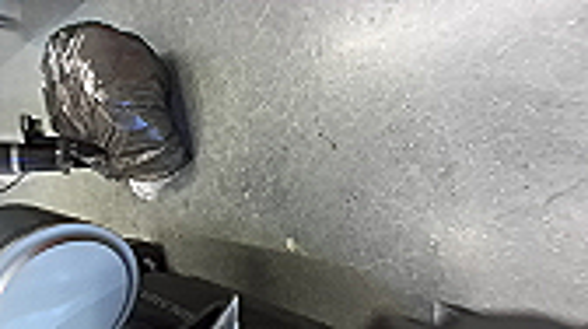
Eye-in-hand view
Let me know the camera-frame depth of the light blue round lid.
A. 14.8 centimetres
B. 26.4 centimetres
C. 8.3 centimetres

B

